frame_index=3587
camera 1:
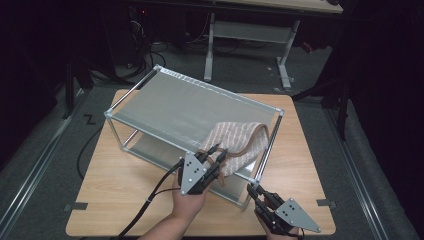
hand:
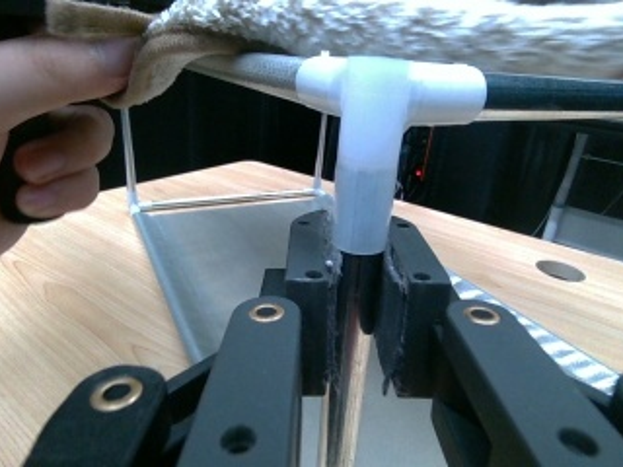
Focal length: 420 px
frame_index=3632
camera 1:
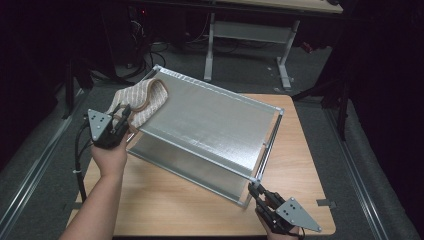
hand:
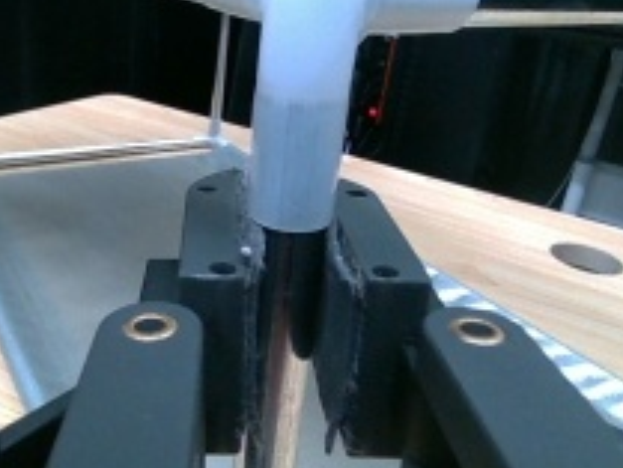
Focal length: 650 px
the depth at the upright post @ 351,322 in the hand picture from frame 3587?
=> It's about 9.0cm away.
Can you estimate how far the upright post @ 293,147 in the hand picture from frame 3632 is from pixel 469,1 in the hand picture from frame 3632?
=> Just about 2.7cm.
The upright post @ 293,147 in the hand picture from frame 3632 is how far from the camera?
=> Around 8.0cm.
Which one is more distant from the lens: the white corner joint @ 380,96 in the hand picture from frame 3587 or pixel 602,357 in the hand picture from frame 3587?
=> Pixel 602,357 in the hand picture from frame 3587 is farther.
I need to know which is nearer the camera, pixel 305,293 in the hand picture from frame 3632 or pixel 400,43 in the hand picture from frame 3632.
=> Pretty sure it's pixel 305,293 in the hand picture from frame 3632.
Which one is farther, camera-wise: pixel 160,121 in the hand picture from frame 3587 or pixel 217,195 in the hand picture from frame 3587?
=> Pixel 160,121 in the hand picture from frame 3587.
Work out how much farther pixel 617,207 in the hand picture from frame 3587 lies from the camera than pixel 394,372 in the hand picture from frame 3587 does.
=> Pixel 617,207 in the hand picture from frame 3587 is 151.9cm farther back.
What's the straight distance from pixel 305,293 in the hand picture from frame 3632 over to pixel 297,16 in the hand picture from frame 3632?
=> Looks like 3.7cm.
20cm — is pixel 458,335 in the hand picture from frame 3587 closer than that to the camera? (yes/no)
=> yes
